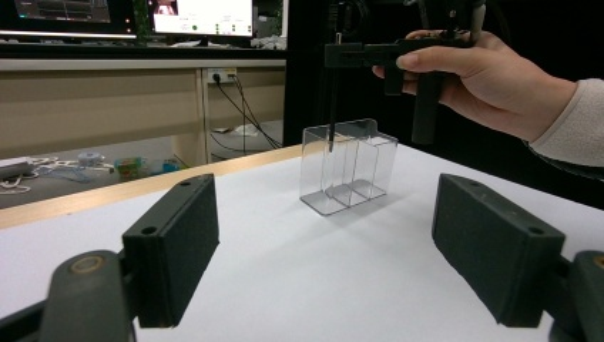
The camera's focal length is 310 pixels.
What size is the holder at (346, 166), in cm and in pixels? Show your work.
Physical size ≈ 12.2 cm
Edges: (349, 121), (349, 207)
Apparent size = 207 − 121 = 86 px
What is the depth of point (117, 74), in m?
1.363
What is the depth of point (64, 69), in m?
1.202
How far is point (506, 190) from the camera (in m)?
0.496
